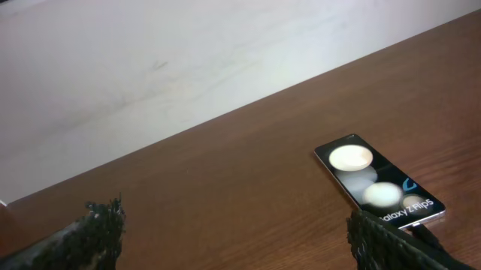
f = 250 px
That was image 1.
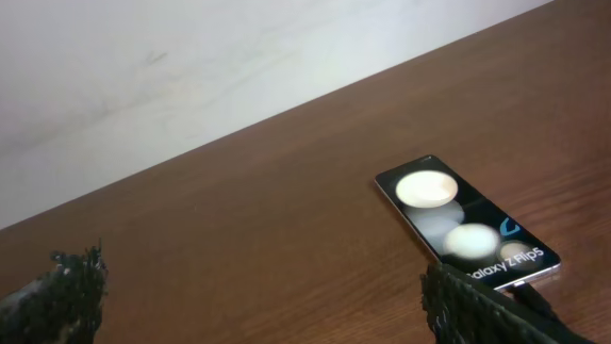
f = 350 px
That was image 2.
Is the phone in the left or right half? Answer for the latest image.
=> right
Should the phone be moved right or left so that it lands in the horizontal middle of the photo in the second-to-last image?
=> left
